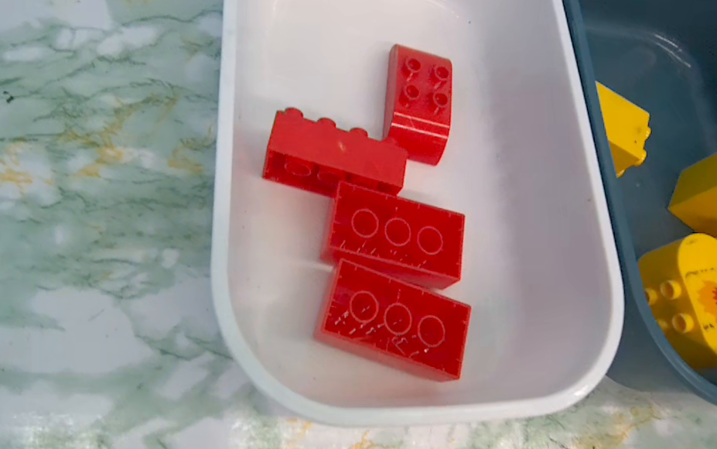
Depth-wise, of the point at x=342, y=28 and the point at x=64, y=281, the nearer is the point at x=64, y=281.
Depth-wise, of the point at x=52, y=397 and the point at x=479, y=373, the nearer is the point at x=52, y=397.
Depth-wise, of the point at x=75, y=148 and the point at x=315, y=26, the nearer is the point at x=75, y=148.
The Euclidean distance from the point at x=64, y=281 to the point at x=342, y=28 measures 0.188 m.
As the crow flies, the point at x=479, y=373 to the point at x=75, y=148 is 0.215 m.
